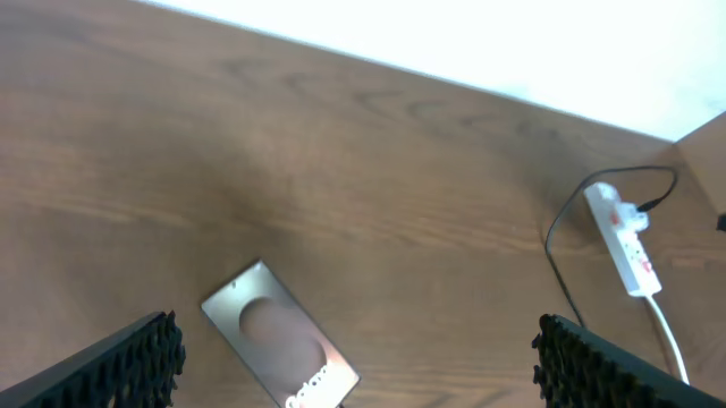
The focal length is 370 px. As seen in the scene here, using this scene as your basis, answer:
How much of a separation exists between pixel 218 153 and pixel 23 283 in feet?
0.719

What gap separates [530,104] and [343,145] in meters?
0.471

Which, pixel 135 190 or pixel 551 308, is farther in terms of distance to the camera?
pixel 551 308

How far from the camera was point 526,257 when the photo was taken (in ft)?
1.824

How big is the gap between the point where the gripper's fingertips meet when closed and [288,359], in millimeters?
306

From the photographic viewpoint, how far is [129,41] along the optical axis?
479mm

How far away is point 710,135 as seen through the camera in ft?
2.874

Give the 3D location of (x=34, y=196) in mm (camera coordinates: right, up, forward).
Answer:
(-320, 8, 352)

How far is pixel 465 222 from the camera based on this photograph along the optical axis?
21.40 inches

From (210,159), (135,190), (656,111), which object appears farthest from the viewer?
(656,111)

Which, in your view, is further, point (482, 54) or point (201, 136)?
point (482, 54)

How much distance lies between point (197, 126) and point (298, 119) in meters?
0.133

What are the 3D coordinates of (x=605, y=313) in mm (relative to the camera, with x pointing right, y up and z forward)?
(367, -167, 561)

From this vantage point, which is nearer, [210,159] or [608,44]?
[210,159]

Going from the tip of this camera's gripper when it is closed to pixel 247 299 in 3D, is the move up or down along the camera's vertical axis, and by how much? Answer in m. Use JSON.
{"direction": "down", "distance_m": 0.063}

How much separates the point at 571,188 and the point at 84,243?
736mm

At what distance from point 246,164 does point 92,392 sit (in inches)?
16.13

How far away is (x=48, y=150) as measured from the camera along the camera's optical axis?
37.7cm

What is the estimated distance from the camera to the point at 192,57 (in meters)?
0.503

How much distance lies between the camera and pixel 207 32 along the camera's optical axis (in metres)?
0.536

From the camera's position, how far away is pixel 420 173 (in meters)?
0.557

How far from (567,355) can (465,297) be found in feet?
1.358

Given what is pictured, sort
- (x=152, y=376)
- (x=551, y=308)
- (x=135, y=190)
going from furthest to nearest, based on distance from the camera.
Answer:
(x=551, y=308) → (x=135, y=190) → (x=152, y=376)

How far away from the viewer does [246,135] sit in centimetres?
47.5

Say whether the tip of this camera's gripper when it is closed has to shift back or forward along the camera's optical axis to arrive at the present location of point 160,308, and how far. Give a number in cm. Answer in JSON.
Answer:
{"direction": "forward", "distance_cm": 25.1}

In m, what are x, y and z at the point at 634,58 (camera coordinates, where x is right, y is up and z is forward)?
(0.516, 0.281, 0.700)

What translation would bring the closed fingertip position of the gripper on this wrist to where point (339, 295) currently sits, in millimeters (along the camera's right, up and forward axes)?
(-29, -69, 323)
